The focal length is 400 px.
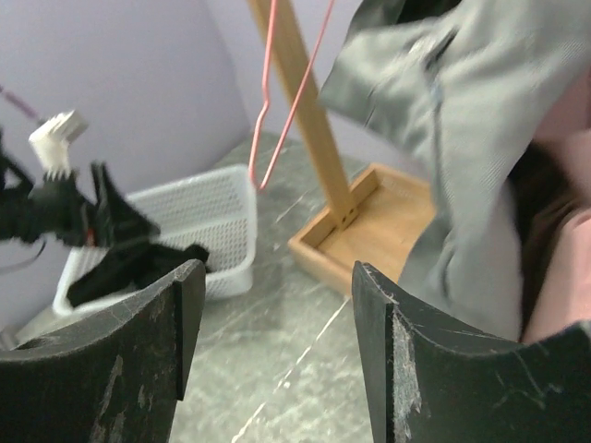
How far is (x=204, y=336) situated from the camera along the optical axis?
0.655 m

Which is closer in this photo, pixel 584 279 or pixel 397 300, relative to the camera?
pixel 397 300

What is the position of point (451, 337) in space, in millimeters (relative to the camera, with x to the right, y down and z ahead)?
(29, 21, 73)

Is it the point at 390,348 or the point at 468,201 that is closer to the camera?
the point at 390,348

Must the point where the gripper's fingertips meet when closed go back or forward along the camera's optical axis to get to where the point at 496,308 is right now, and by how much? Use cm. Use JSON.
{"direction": "forward", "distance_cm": 3.3}

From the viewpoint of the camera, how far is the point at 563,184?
20.7cm

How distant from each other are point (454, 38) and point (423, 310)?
0.147 metres

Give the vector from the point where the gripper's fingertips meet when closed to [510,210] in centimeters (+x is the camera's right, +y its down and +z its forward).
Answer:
(10.0, -2.3, 2.5)

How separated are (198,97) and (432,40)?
31.77 inches

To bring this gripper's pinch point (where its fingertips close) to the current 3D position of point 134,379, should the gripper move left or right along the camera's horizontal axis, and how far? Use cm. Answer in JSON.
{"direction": "left", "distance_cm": 2.7}

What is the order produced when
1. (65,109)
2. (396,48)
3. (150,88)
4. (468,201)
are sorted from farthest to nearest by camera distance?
(150,88) > (65,109) > (396,48) > (468,201)

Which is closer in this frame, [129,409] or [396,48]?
[129,409]

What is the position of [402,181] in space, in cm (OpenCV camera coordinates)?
(19.2, -7.2, 72.3)

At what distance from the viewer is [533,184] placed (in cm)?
21.9

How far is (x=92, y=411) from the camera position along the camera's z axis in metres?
0.065

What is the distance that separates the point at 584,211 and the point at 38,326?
88.7cm

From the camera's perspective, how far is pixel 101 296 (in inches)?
25.94

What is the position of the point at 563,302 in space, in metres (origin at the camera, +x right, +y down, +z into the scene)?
(0.126, 0.038, 0.187)

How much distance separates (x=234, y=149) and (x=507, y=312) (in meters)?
0.897

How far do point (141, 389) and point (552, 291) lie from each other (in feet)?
0.626

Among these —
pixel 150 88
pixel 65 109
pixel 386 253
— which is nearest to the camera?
pixel 386 253

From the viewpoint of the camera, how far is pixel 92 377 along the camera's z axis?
65 millimetres

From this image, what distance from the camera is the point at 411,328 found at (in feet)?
0.263

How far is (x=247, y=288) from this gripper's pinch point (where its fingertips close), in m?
0.548

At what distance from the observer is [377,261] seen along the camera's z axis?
2.168 ft

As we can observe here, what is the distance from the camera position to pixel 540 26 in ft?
0.564

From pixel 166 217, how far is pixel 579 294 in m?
0.753
